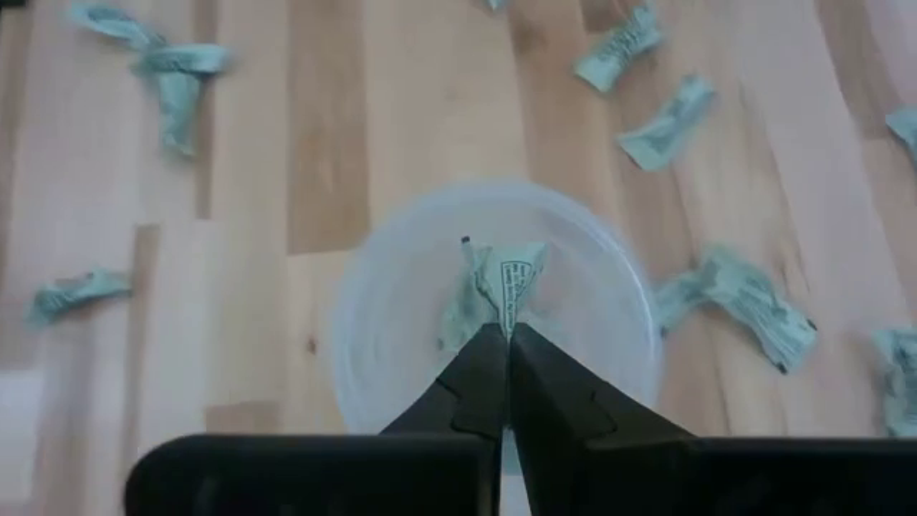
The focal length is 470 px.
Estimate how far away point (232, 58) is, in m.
0.28
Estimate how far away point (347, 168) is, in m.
0.26
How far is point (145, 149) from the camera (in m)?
0.27
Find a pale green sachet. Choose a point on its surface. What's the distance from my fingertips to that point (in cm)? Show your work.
Where the fingertips would meet: pixel (506, 341), depth: about 10.9 cm
Pale green sachet: pixel (651, 144), depth: about 24.9 cm
Ahead = object depth - fingertip depth = 24.9 - 10.9 = 14.0 cm
Right of the fingertips: about 9.1 cm
Down from the fingertips: about -8.2 cm
Total distance = sqrt(ahead^2 + right^2 + down^2) = sqrt(14.0^2 + 9.1^2 + (-8.2)^2) = 18.6 cm
